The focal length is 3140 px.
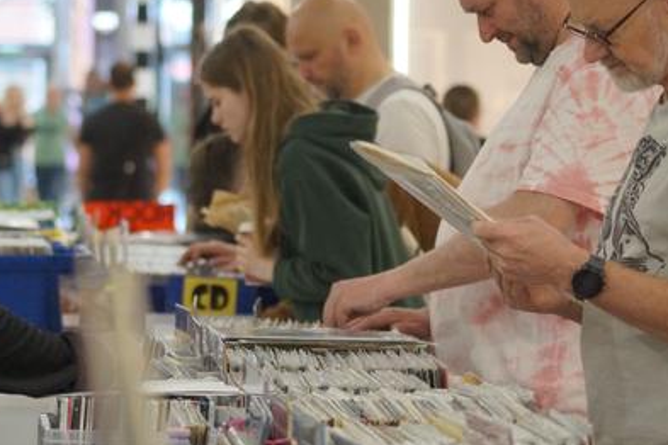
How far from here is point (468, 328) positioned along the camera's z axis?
21.0 ft

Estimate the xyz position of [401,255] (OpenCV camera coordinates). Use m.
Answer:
(0.18, 0.09, 8.34)

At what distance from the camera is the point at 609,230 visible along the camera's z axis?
205 inches

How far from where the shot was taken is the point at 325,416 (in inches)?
164

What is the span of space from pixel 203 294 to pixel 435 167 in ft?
5.35

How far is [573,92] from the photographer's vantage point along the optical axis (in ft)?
19.8

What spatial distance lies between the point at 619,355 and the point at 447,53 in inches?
477

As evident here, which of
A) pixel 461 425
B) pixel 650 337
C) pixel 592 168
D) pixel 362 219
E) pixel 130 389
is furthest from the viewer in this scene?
pixel 362 219

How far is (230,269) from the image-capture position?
33.2ft

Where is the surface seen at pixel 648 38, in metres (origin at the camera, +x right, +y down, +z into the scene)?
(0.49, -0.29, 4.89)

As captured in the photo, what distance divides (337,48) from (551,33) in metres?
2.88

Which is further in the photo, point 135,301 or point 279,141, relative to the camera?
point 279,141

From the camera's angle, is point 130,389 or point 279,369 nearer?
point 130,389

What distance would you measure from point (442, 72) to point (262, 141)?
319 inches

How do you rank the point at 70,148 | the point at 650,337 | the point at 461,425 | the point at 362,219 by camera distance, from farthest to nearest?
the point at 70,148 → the point at 362,219 → the point at 650,337 → the point at 461,425

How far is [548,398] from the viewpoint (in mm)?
6185

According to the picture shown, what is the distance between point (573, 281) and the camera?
15.6ft

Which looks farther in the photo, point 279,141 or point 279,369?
point 279,141

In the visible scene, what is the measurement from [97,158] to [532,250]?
18.3 meters

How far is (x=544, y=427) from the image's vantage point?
409cm

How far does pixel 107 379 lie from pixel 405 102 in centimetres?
552

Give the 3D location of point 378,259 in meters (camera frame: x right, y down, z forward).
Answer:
(0.11, 0.09, 8.10)

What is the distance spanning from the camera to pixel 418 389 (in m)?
4.75
